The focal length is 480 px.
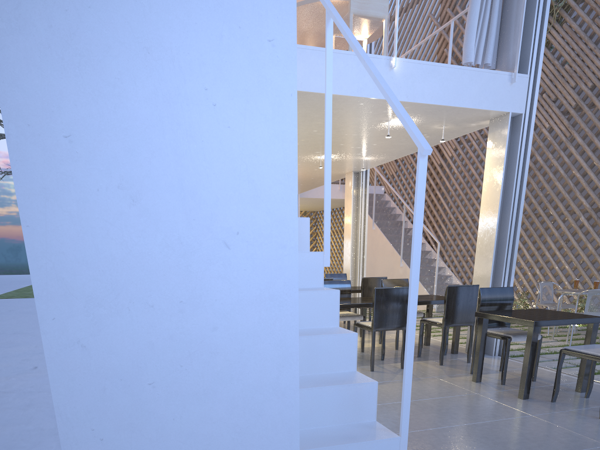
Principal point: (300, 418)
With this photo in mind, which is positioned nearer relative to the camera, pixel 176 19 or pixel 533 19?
pixel 176 19

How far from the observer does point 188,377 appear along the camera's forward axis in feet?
1.25

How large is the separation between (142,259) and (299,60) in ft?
7.13

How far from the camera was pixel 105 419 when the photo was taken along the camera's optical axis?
371 mm

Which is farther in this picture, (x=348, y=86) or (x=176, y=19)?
(x=348, y=86)

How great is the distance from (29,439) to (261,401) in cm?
149

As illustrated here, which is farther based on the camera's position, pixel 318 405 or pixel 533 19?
pixel 533 19

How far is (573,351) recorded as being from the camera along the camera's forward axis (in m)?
1.81

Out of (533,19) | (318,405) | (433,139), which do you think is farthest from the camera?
(433,139)

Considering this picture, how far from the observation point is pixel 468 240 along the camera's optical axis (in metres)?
5.16

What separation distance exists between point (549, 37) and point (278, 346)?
516 cm

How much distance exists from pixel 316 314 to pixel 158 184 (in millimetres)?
890

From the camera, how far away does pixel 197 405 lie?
391mm

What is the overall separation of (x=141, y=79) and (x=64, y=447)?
0.26 meters

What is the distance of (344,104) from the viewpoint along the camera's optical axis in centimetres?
225

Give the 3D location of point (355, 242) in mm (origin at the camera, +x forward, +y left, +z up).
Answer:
(4320, -496, 1577)

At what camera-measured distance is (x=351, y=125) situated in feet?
8.58

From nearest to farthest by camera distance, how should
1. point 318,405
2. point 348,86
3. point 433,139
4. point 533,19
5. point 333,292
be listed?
point 318,405
point 333,292
point 348,86
point 533,19
point 433,139

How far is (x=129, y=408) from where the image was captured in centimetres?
37

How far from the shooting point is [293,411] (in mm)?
420

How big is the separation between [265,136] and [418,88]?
2344 mm

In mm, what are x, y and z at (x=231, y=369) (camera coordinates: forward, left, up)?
(390, 56, 40)

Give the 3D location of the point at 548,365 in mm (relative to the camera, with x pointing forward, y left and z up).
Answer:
(2555, -1315, 281)
